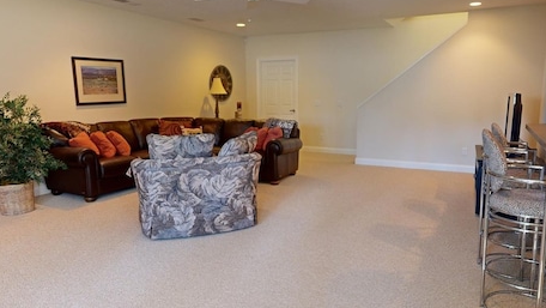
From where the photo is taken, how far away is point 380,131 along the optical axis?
6833mm

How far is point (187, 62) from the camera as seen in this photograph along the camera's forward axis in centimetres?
745

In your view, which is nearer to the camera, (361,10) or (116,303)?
(116,303)

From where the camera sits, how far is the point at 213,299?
2560mm

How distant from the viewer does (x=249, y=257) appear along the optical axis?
10.4ft

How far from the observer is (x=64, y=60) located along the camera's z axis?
5435mm

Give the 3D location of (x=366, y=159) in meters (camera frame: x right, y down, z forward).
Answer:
(1.68, 0.11, 7.00)

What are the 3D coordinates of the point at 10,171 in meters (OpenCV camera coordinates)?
(-2.75, 0.19, 4.40)

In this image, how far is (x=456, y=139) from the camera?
6248 mm

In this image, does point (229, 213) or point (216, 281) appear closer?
point (216, 281)

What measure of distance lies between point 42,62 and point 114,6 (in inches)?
53.1

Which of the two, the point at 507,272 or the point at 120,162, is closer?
the point at 507,272

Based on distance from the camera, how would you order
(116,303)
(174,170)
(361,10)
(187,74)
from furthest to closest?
(187,74), (361,10), (174,170), (116,303)

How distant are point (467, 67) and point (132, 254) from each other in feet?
17.6

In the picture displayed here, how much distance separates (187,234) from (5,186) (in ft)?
7.09

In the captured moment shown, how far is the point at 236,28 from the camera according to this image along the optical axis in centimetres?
771

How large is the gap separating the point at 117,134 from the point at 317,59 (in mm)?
4409

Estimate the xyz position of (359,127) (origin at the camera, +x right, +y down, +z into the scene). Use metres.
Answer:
(1.54, -0.47, 6.99)

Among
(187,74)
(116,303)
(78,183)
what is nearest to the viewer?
(116,303)

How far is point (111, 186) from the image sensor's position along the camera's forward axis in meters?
5.03

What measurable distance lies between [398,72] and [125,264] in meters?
6.23

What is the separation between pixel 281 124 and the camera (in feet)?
19.9

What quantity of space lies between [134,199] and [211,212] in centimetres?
168
